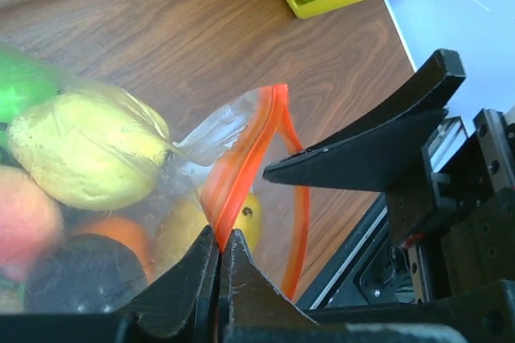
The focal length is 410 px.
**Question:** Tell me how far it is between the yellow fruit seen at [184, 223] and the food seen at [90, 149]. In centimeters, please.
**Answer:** 7.2 centimeters.

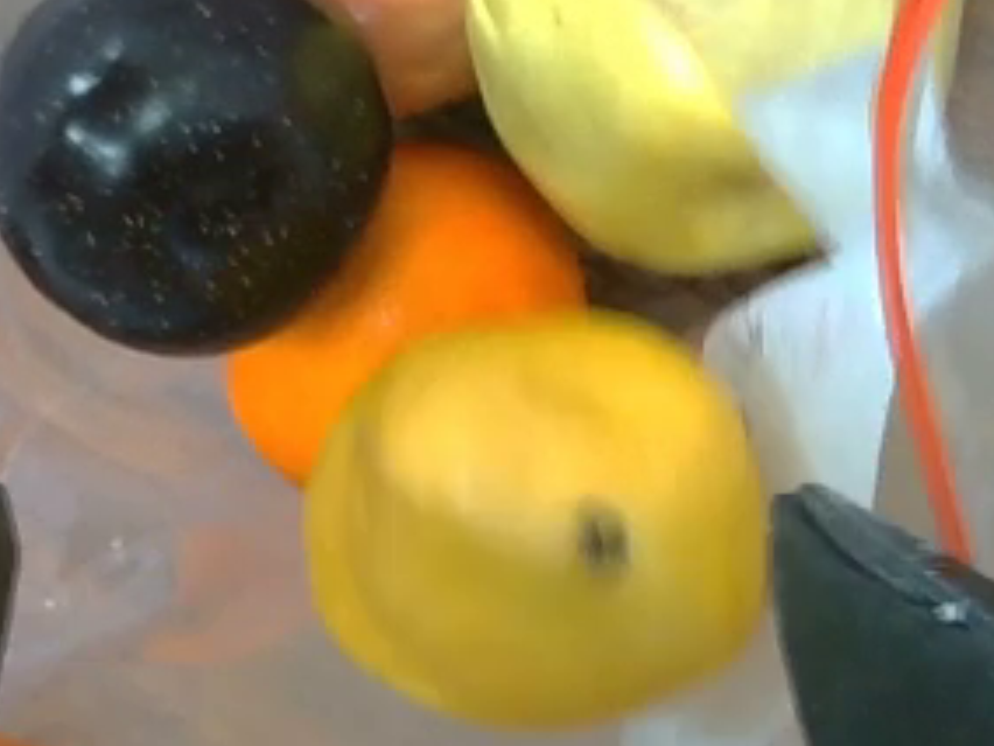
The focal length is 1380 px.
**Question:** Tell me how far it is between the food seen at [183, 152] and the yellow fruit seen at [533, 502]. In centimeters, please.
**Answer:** 7.4 centimeters.

